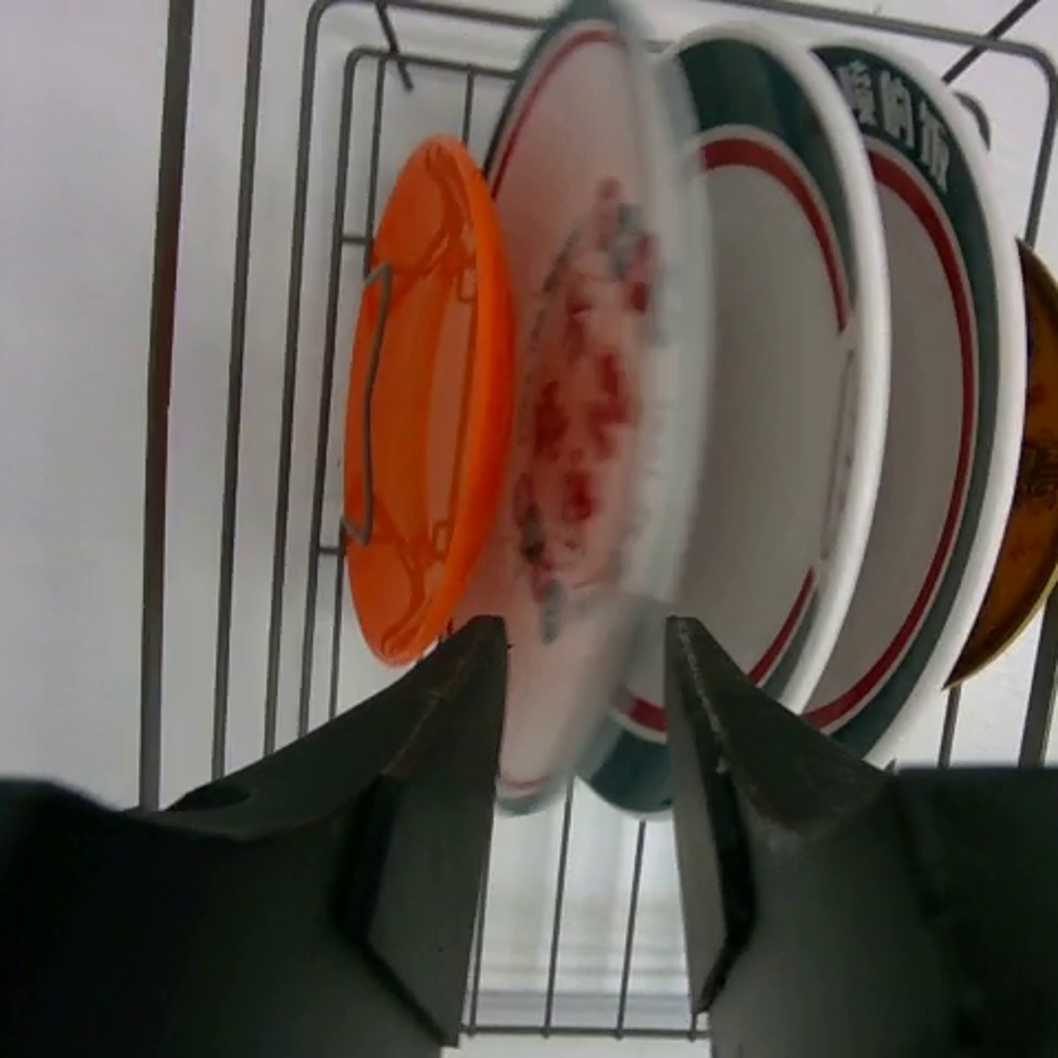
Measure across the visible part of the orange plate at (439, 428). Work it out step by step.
True span ≈ 14.6 cm
Edge pixels: (404, 661), (456, 142)
Span in the image = √((456 - 404)² + (661 - 142)²) = 522 px
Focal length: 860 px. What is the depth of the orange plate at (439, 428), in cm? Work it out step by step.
Distance = focal length · true span / span in the image = 860 · 14.6 / 522 = 24.1 cm
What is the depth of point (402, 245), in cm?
25.7
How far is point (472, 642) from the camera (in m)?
0.13
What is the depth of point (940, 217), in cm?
17.2
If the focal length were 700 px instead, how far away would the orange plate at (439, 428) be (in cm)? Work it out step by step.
Distance = focal length · true span / span in the image = 700 · 14.6 / 522 = 19.6 cm
